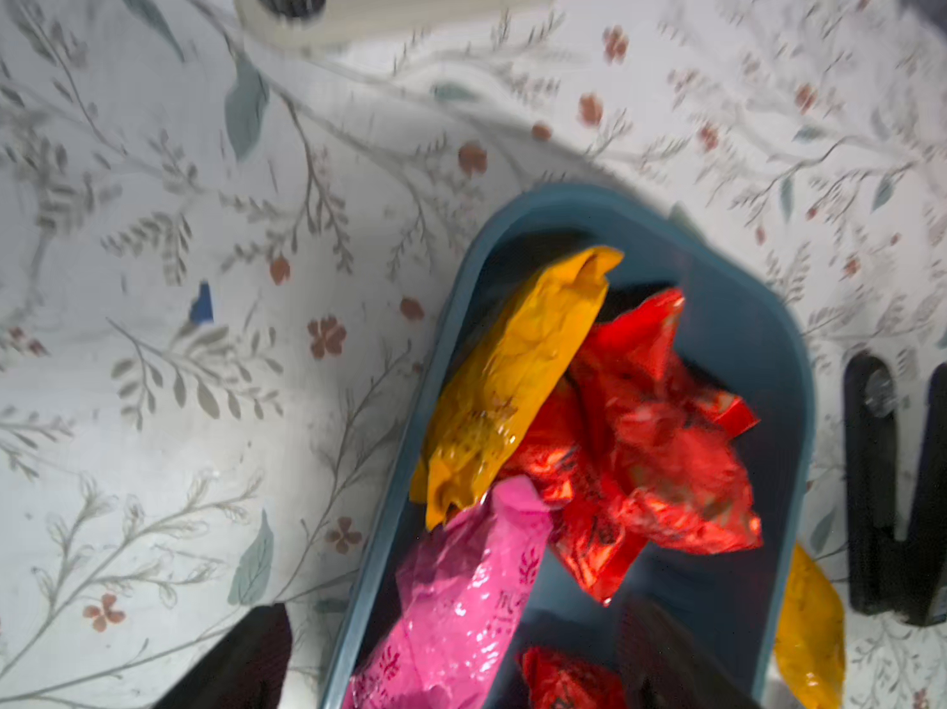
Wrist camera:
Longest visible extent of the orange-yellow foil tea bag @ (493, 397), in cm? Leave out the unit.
10.0
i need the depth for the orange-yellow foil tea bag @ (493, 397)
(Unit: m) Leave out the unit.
0.142
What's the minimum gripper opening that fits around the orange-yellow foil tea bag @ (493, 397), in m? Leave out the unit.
0.029
